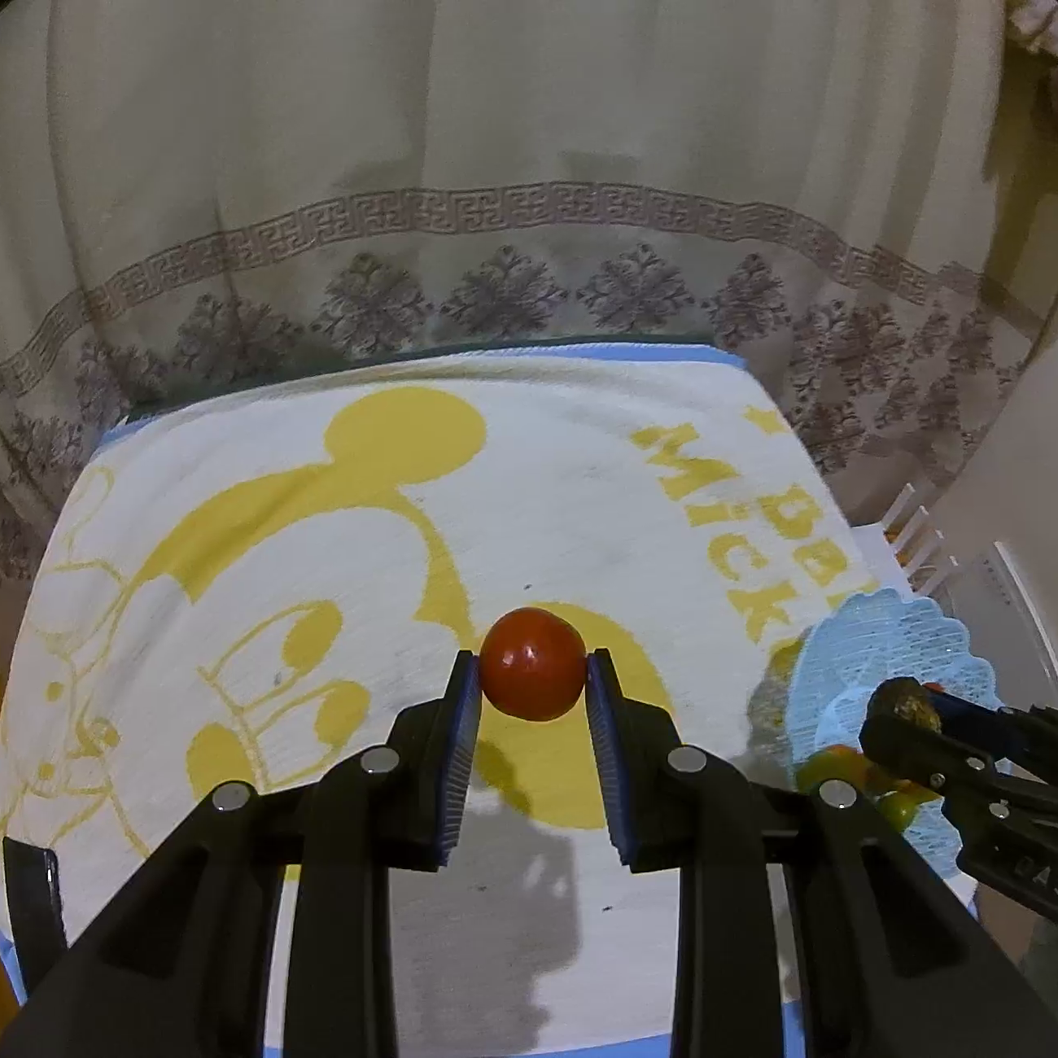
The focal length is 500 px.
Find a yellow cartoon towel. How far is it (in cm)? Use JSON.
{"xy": [268, 570], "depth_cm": 35.2}
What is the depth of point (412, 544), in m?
0.37
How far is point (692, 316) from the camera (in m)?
0.56
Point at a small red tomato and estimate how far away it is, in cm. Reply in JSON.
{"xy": [531, 655], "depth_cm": 11.4}
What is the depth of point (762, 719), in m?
0.29
